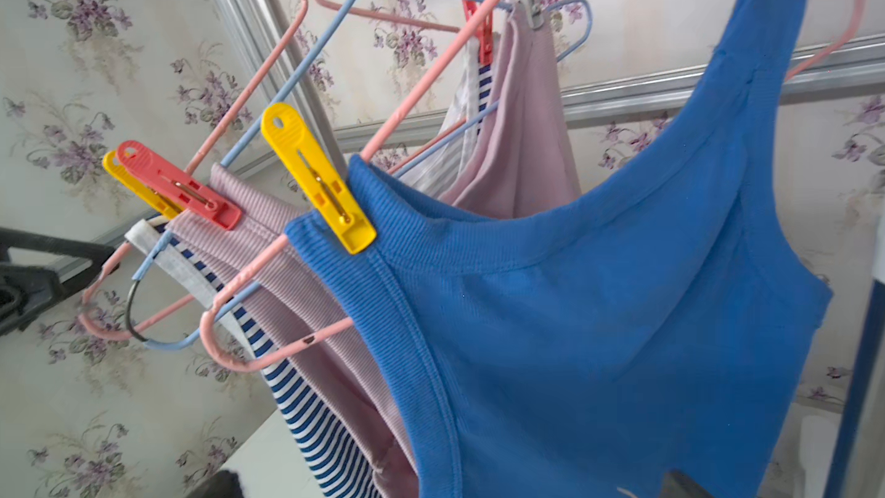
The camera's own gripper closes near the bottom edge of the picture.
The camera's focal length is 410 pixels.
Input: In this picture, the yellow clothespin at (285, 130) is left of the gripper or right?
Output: left
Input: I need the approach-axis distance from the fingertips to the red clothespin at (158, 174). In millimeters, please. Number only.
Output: 112
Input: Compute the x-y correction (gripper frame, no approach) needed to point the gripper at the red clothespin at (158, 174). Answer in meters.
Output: left: 0.125, up: 0.038
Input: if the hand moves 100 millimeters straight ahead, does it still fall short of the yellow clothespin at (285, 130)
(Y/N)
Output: N.
